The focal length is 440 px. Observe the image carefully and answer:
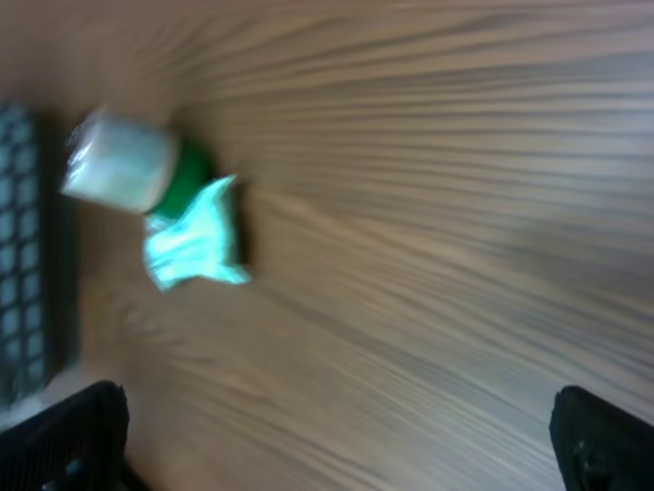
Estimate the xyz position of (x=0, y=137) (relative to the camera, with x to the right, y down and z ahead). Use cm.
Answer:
(-33.1, -11.0, 45.6)

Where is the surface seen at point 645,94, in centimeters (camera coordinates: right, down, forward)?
(13.4, -6.4, 18.0)

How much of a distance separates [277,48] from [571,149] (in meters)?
0.204

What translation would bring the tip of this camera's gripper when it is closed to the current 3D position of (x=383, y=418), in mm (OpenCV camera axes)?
(34, 79, 195)

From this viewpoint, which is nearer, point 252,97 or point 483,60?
point 483,60

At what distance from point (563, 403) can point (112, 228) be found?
489 mm

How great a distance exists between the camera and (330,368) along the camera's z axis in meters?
0.314

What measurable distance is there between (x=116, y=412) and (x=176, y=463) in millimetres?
436

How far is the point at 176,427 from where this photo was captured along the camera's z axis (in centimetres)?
45.8

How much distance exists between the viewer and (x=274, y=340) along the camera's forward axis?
346mm

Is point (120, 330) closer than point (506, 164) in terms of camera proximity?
No

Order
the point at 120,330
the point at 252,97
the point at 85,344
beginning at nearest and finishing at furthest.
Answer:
the point at 252,97 < the point at 120,330 < the point at 85,344

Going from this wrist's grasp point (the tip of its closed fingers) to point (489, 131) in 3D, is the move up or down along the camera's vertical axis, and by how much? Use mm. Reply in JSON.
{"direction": "up", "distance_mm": 93}

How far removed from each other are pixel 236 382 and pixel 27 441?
1.079ft

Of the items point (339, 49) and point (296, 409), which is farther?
point (296, 409)

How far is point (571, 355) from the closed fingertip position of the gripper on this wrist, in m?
0.167

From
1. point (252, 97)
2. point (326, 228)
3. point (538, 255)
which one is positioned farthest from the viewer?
point (252, 97)

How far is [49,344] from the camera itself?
0.543 meters

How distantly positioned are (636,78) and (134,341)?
1.614 ft

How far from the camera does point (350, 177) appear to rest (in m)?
0.281

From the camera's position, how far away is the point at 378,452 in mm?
297

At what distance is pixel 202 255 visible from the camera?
1.097 ft

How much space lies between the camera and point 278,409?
1.164 ft

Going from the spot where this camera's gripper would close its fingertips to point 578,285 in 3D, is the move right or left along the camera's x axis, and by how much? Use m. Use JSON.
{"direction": "right", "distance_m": 0.117}

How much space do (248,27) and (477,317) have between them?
0.254m

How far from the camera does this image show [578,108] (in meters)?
0.196

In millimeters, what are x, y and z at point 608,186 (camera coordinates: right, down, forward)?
(126, -27, 193)
